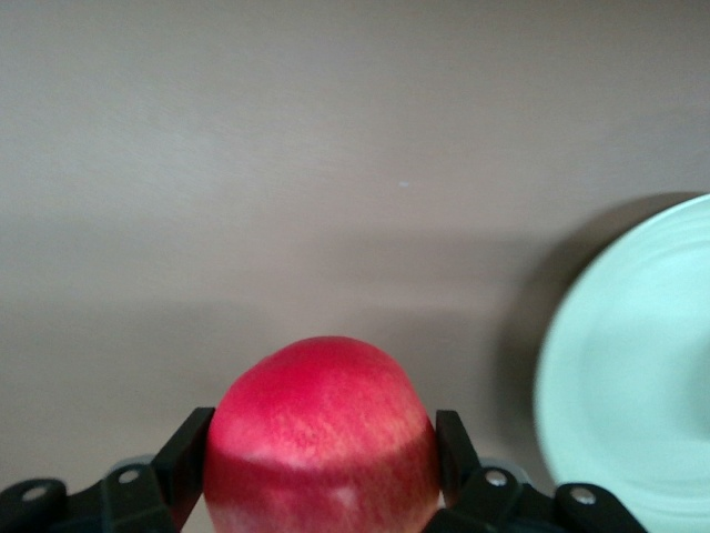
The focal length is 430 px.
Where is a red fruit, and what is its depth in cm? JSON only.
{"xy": [322, 439], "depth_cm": 12.0}
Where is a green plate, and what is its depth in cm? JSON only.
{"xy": [622, 382], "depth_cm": 25.9}
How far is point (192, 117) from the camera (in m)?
0.25
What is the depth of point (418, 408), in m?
0.15
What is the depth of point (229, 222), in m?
0.26
